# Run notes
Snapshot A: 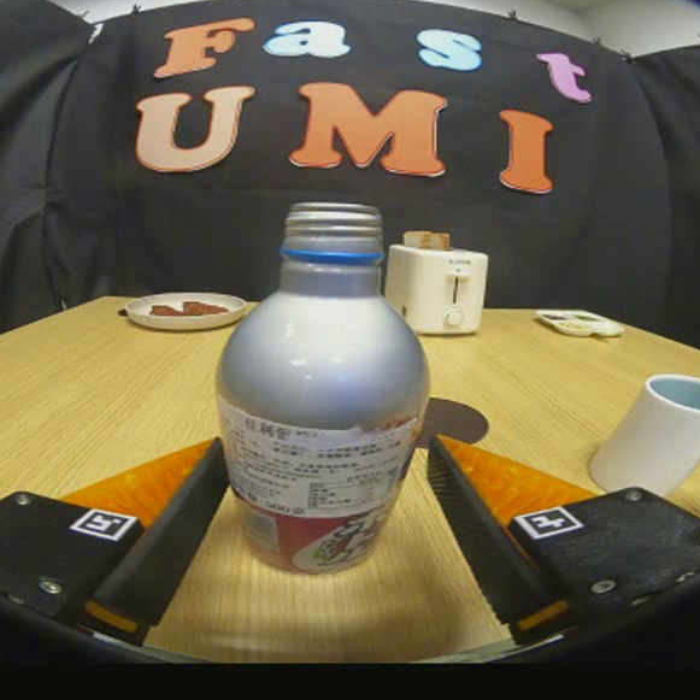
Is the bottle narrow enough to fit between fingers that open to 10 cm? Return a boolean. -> True
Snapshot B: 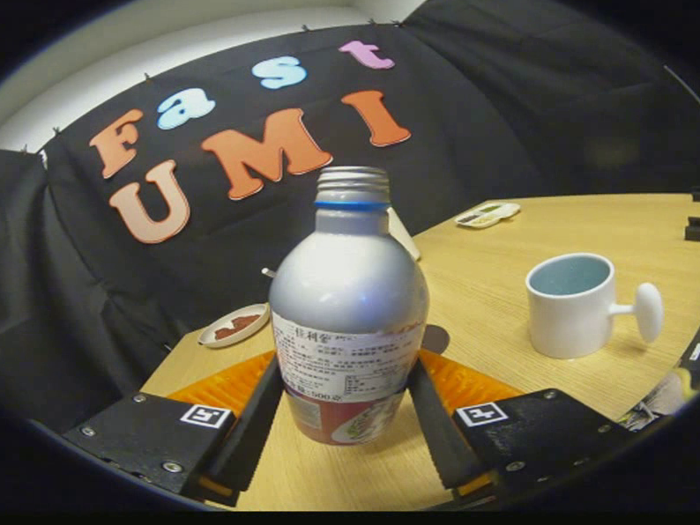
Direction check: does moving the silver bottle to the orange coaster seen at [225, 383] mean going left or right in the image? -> left
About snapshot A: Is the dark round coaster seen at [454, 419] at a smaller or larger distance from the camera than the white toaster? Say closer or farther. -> closer
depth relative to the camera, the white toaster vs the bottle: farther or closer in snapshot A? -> farther
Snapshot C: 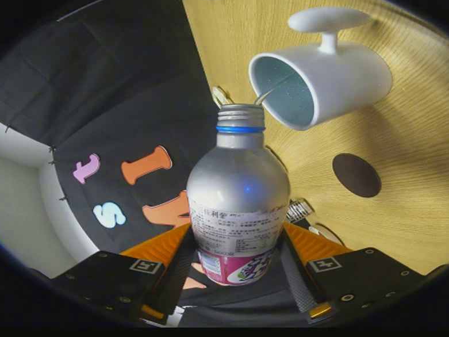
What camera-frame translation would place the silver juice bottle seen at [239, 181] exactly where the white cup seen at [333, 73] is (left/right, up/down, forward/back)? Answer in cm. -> 4.8 to the right, 6.2 up and 1.6 back
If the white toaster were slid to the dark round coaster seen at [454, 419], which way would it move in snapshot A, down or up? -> down
